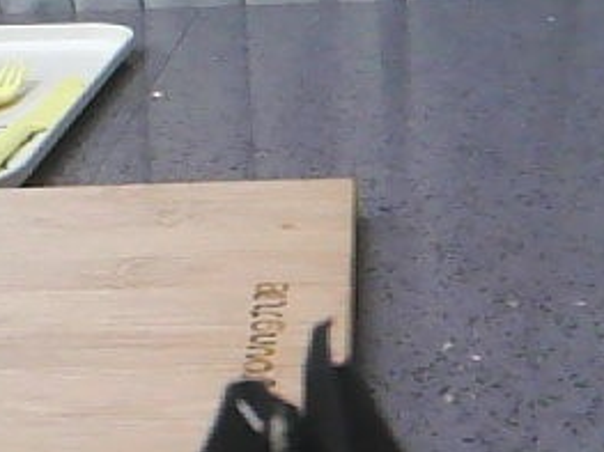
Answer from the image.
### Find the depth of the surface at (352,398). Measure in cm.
Measured from the camera, the surface at (352,398) is 10.8 cm away.

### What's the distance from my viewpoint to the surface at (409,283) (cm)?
Looking through the camera, the surface at (409,283) is about 37.7 cm away.

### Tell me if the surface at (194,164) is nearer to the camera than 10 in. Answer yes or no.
No.

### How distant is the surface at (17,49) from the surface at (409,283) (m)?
Going straight from the surface at (409,283) to the surface at (17,49) covers 0.381 m.

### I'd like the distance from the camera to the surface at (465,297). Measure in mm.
Looking through the camera, the surface at (465,297) is about 367 mm away.

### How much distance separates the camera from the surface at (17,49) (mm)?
The surface at (17,49) is at a depth of 672 mm.

